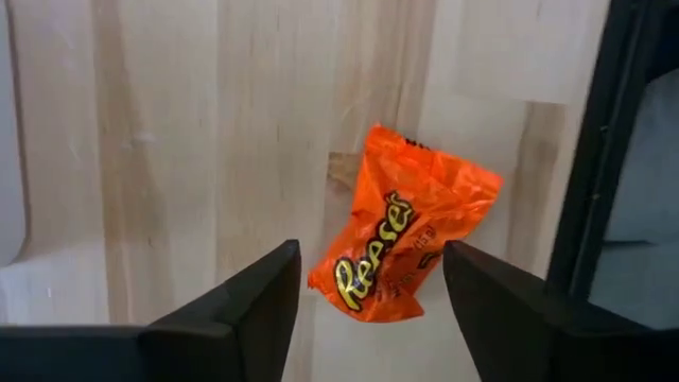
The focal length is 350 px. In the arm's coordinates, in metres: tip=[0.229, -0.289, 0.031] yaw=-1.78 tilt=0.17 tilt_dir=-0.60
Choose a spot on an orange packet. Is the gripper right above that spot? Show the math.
Orange packet: pixel (425, 195)
Going straight down, the gripper lands at: (368, 240)
Error right in the picture ≈ 0.020 m
Error up in the picture ≈ 0.016 m
Picture right, in the arm's axes = (cos(yaw), sin(yaw)) = (cos(-1.78), sin(-1.78)) = (-0.208, -0.978)
Picture up, in the arm's axes = (-sin(yaw), cos(yaw)) = (0.978, -0.208)
Move = error right × picture right + error up × picture up = 0.020 × (-0.208, -0.978) + 0.016 × (0.978, -0.208) = (0.011, -0.023) m
Goal = tip + move = (0.229, -0.289) + (0.011, -0.023) = (0.240, -0.312) m
Distance to move = √(0.011² + (-0.023)²) = 0.025 m
Lined up (within 0.02 m)? 0.025 ≥ 0.02, so no
